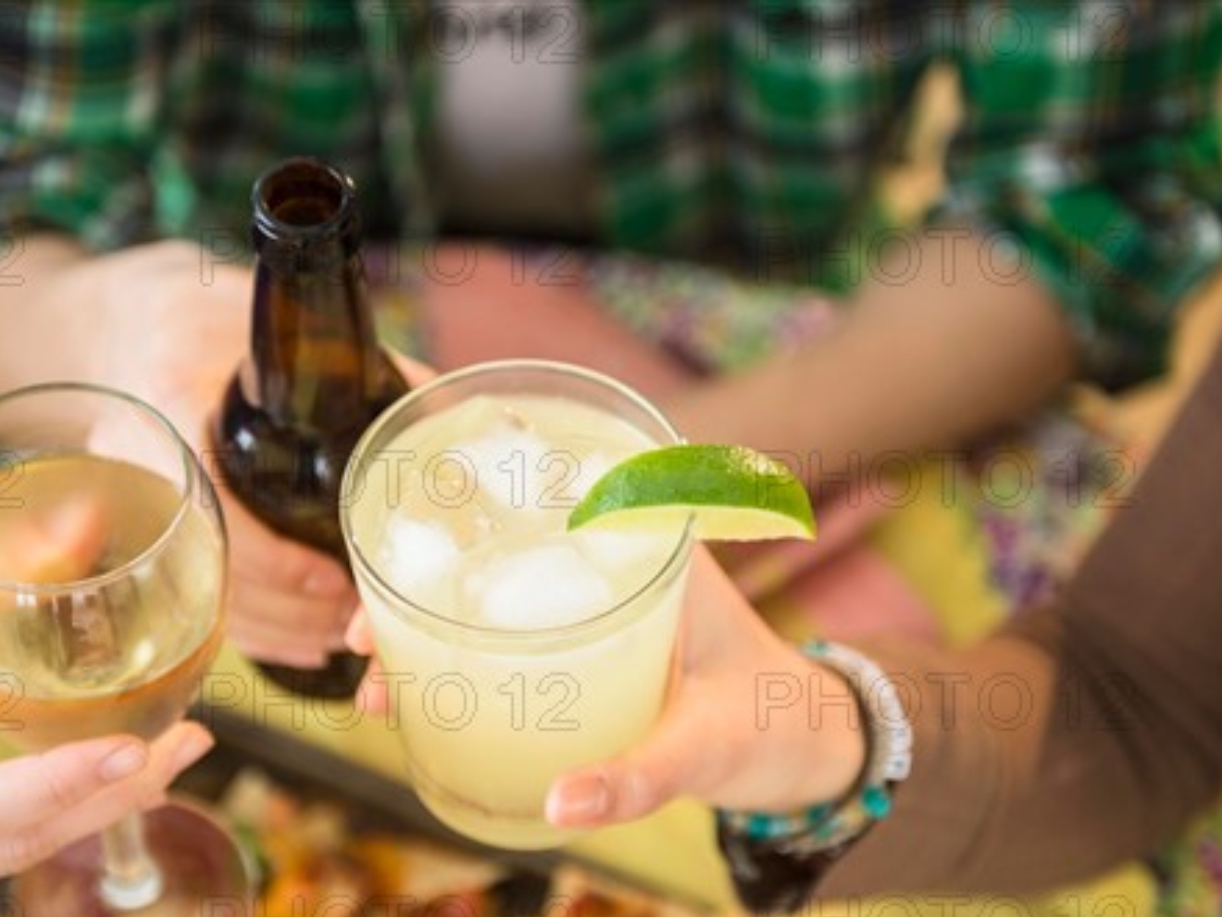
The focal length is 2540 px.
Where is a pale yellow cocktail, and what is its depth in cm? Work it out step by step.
Position in the image: (509, 584)
Endpoints: (504, 362), (520, 846)
Size in the image = √((520 - 504)² + (846 - 362)²) = 484 px
Real size ≈ 11.4 cm
Depth = focal length × real size / size in the image = 2540 × 11.4 / 484 = 59.8 cm
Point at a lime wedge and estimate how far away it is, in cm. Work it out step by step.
Position in the image: (698, 496)
Endpoints: (590, 493), (806, 498)
Size in the image = √((806 - 590)² + (498 - 493)²) = 216 px
Real size ≈ 4.7 cm
Depth = focal length × real size / size in the image = 2540 × 4.7 / 216 = 55.3 cm
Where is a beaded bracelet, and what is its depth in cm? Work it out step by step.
Position in the image: (865, 787)
Endpoints: (790, 854), (890, 682)
Size in the image = √((890 - 790)² + (854 - 682)²) = 199 px
Real size ≈ 5.2 cm
Depth = focal length × real size / size in the image = 2540 × 5.2 / 199 = 66.4 cm
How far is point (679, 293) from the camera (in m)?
0.916
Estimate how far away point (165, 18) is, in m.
0.849
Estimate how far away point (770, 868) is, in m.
0.675
